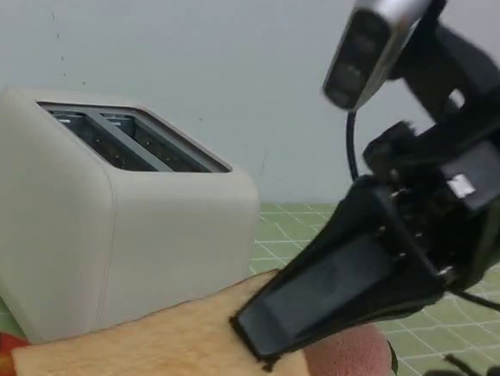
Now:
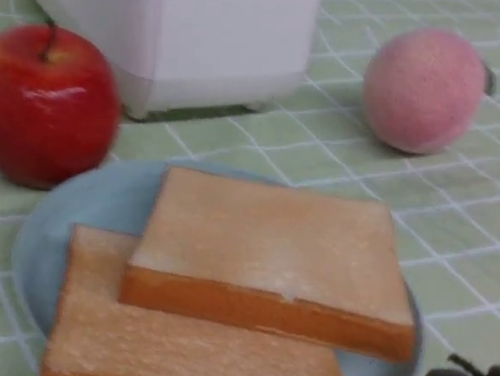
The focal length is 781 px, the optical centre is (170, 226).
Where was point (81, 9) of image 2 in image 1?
[24, 301]
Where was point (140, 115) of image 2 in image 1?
out of view
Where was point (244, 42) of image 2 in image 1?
hidden
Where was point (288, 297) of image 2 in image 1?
out of view
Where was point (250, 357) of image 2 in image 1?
out of view
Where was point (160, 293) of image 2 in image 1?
out of view
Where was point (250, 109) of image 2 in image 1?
out of view
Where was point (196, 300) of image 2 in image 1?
out of view
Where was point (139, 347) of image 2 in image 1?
out of view
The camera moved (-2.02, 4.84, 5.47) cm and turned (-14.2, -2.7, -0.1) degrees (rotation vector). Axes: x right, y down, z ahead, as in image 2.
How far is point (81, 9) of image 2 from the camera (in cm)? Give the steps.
Match in image 1: (24, 301)
Lens distortion: small
Without the rotation = (24, 301) rotated by (14.2, 2.7, 0.1) degrees = (61, 106)
Shift in y = 106 - 9 = 97 px
Pixels from centre = 106 - 226 = -120 px
Depth = (focal length * move down - pixels from centre * move ahead) / shift = (781 * 4.84 - (-120) * 5.47) / 97 = (3780.04 - (-656.4)) / 97 = 4436.44 / 97 = 45.7 cm
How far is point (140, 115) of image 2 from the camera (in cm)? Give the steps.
Match in image 1: out of view, so can't triangulate
Depth by eye ≈ 46.8 cm
